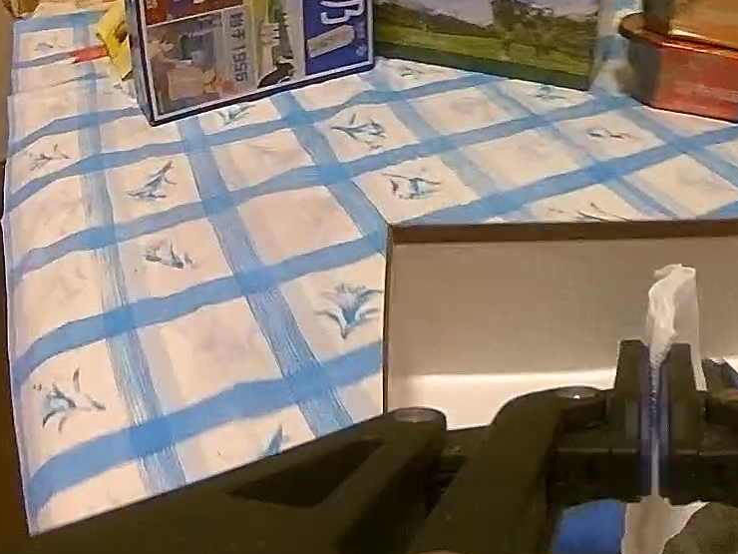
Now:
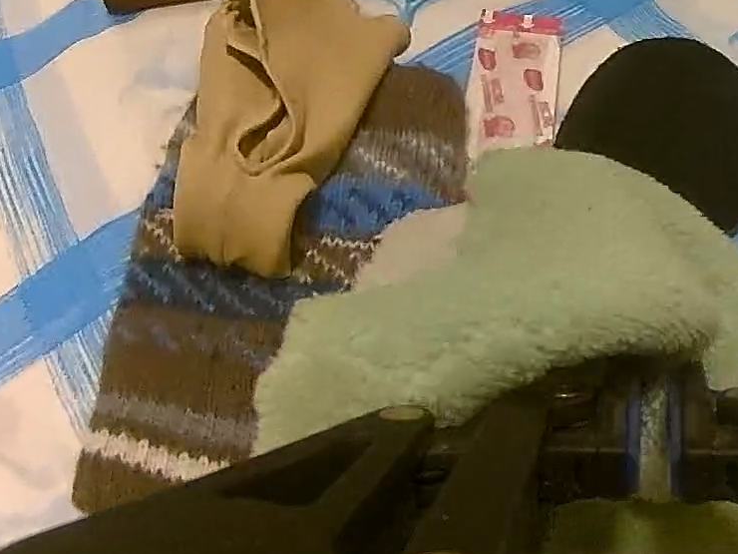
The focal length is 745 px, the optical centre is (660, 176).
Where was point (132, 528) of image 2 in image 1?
on the gripper
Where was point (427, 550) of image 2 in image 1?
on the gripper
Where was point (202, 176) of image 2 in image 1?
out of view
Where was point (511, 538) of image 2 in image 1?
on the gripper
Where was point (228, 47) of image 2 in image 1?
out of view
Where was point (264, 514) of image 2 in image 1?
on the gripper
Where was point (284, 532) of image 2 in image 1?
on the gripper
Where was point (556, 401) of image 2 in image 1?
on the gripper
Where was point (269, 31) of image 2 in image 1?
out of view
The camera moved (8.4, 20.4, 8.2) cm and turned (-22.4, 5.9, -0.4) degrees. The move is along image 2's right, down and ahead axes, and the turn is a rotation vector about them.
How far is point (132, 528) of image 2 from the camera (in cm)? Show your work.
Same point in image 1: it moves with the camera, so can't triangulate
Depth by eye ~ 5.3 cm
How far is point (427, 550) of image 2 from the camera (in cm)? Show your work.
Same point in image 1: it moves with the camera, so can't triangulate
Depth by eye ~ 6.0 cm
